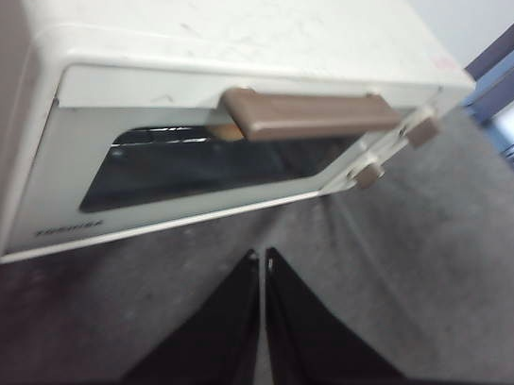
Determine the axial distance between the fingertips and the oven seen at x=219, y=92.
9.0 centimetres
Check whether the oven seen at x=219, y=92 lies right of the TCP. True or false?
false
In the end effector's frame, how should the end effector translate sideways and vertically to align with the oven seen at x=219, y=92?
left: 2.1 centimetres / up: 2.9 centimetres
